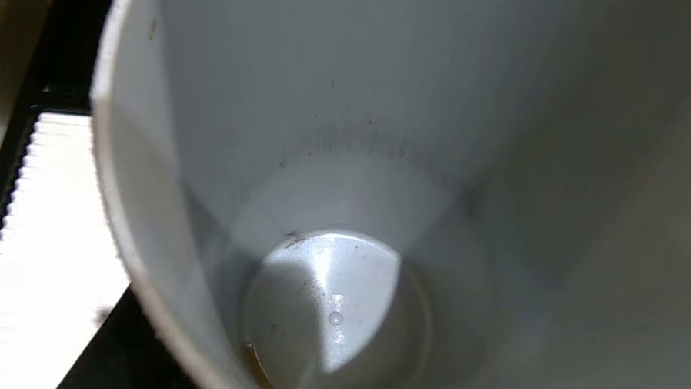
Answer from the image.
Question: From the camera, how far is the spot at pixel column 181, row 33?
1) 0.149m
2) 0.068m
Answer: 2

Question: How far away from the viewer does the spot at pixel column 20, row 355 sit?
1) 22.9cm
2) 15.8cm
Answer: 2

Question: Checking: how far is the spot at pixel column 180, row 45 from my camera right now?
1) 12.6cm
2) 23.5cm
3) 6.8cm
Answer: 3

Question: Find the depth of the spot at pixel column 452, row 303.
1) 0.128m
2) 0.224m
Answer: 1

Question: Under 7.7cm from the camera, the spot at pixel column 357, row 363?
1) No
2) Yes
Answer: 1

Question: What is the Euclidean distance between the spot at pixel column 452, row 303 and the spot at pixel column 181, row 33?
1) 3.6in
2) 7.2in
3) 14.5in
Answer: 1

